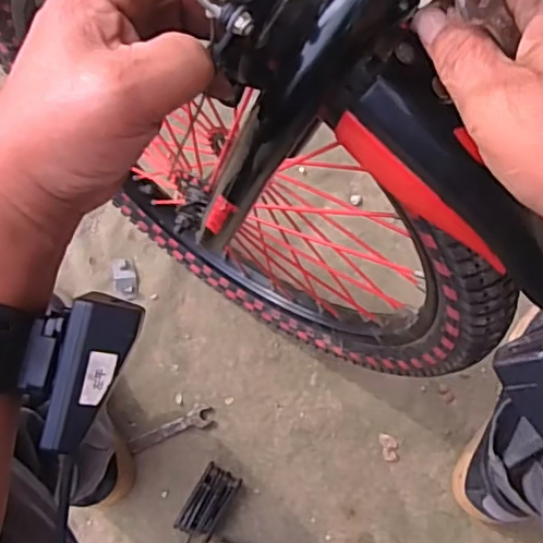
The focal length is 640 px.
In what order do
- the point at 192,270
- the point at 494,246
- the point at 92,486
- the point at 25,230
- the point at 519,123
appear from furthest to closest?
1. the point at 192,270
2. the point at 92,486
3. the point at 494,246
4. the point at 25,230
5. the point at 519,123

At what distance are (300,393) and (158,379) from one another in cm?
17.2

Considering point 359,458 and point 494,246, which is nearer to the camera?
point 494,246

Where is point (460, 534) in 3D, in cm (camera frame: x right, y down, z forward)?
(21.5, 30.1, 73.5)

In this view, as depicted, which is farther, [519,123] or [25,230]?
[25,230]

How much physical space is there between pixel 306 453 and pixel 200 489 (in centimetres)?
13.1

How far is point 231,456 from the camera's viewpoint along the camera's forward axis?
0.765m

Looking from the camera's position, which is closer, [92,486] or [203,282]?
[92,486]

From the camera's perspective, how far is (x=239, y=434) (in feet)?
2.516

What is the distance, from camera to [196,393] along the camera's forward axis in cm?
77.3

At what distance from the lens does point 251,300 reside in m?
0.730

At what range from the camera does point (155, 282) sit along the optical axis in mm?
784

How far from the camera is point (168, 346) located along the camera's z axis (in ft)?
2.558

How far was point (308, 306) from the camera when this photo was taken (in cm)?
67.0

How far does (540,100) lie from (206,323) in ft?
1.949

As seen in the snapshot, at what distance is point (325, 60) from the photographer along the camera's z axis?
0.280 metres

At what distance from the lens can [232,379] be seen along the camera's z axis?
77.4 cm

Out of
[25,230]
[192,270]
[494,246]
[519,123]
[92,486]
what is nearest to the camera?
[519,123]

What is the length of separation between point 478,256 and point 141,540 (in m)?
0.580

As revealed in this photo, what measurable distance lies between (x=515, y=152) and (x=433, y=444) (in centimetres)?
58.5

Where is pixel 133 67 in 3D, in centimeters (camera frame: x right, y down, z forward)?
(-5.1, -7.5, 23.7)

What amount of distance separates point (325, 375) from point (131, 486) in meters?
0.267

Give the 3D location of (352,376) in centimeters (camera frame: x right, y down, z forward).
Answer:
(9.6, 12.6, 76.6)
